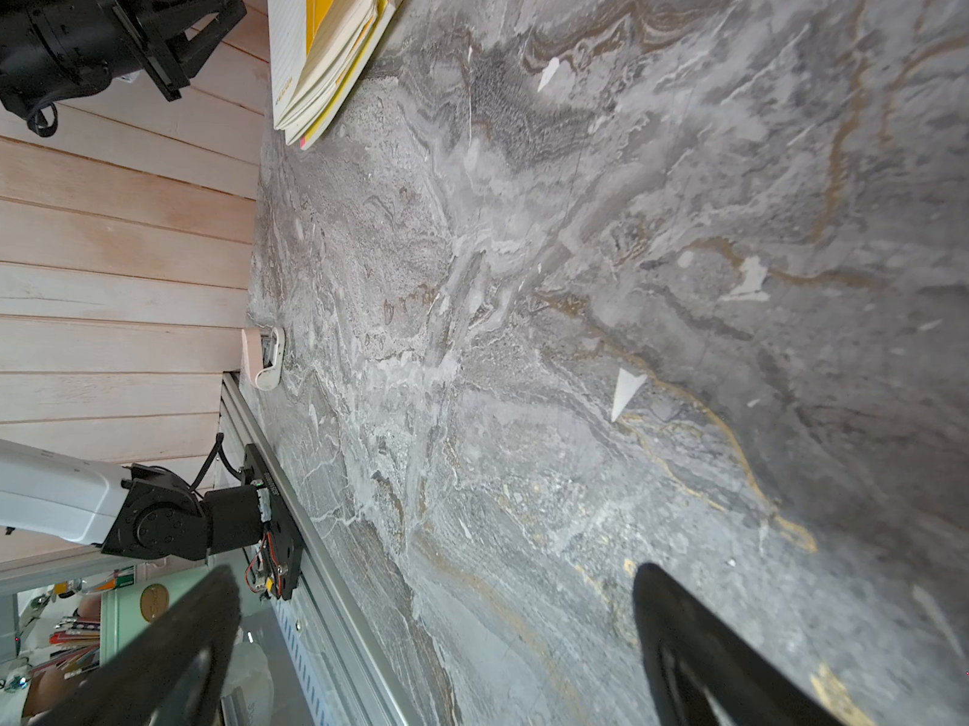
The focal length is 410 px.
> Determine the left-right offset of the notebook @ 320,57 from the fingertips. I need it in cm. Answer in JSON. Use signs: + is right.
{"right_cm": -9.1}
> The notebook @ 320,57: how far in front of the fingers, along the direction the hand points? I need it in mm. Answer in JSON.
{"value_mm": 302}
